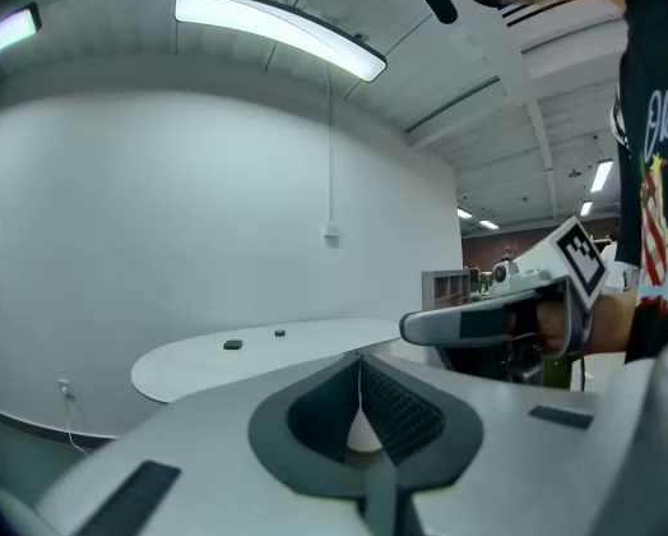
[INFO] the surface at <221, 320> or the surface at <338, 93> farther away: The surface at <338, 93>.
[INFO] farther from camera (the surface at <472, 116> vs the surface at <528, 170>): The surface at <528, 170>.
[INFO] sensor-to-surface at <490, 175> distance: 2.4 m.
